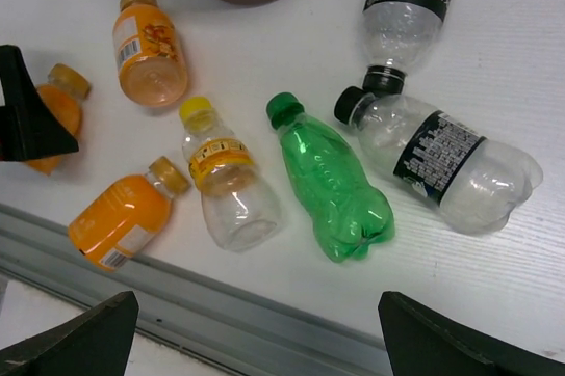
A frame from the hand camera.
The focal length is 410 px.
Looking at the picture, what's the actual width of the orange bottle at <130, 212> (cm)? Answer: 6.0 centimeters
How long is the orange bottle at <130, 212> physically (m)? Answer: 0.115 meters
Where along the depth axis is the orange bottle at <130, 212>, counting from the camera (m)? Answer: 0.372 meters
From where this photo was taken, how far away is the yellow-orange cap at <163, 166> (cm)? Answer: 38.5 centimeters
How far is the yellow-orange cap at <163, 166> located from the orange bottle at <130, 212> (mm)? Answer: 53 millimeters
